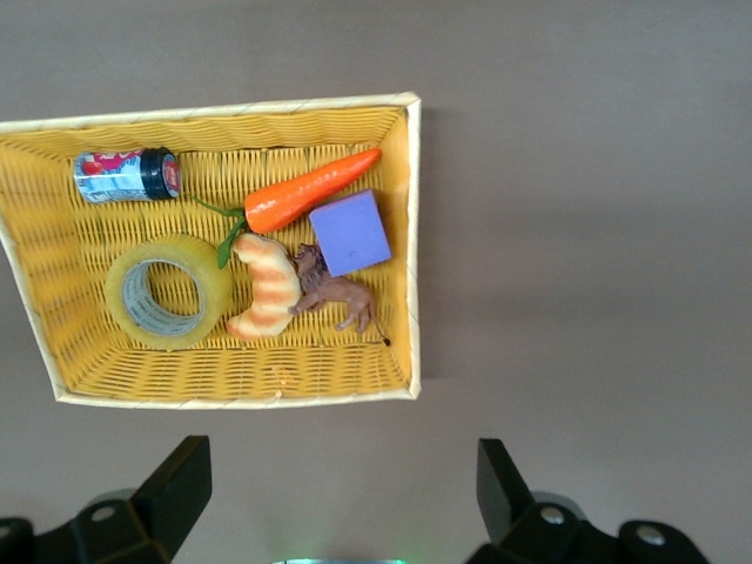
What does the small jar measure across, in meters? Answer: From the image, the width of the small jar is estimated at 0.042 metres.
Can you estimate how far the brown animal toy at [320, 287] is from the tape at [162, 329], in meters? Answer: The distance from the tape at [162, 329] to the brown animal toy at [320, 287] is 0.169 metres.
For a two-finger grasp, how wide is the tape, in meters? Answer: A gripper closing on the tape needs an opening of about 0.116 metres.
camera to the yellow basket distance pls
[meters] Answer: Seen from the camera, the yellow basket lies at a depth of 0.466 metres.
